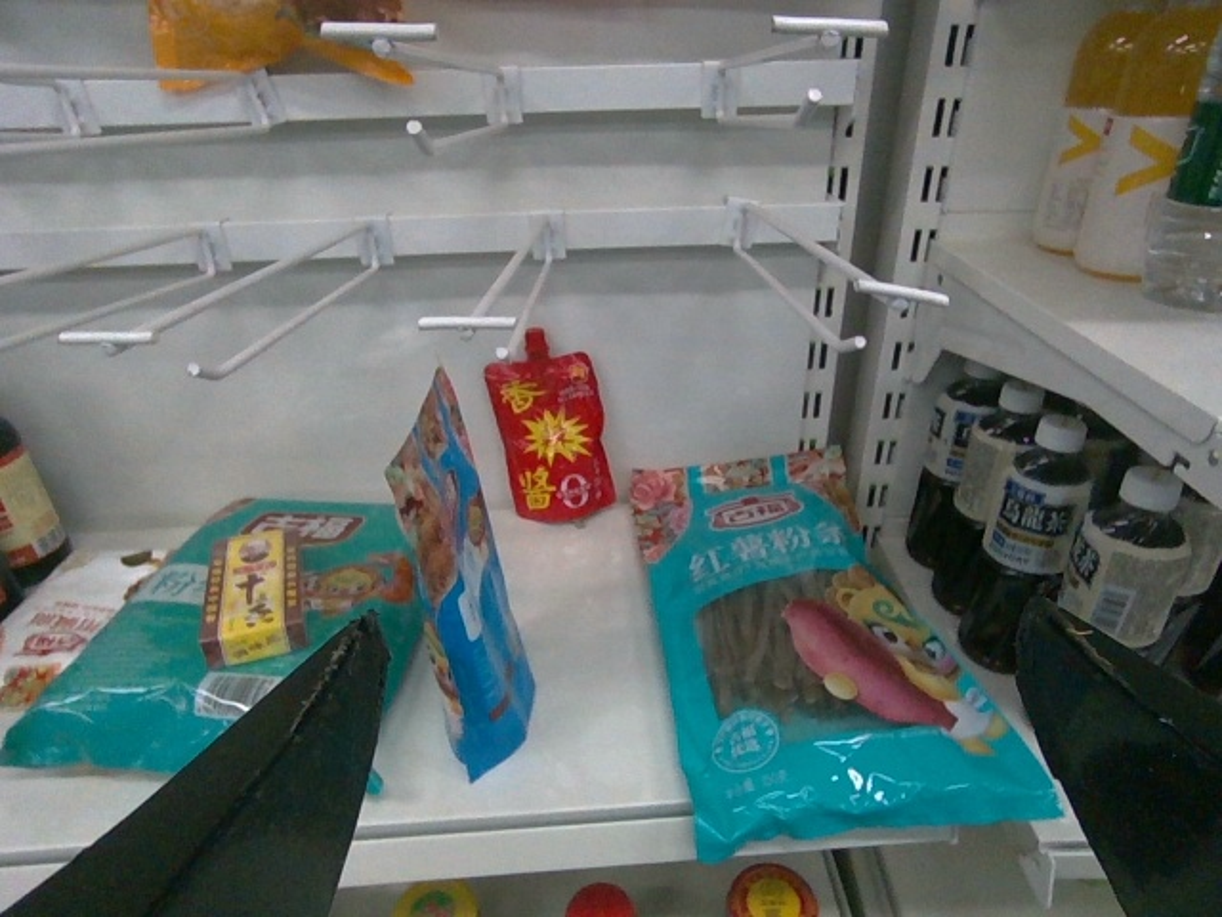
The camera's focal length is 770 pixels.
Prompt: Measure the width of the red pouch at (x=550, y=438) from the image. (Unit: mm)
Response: 96

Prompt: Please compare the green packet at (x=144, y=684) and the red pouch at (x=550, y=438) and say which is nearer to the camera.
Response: green packet

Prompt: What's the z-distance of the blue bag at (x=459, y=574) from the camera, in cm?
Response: 40.5

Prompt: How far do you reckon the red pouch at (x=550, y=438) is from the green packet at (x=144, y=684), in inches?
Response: 14.1

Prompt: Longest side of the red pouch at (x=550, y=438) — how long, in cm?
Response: 17.4

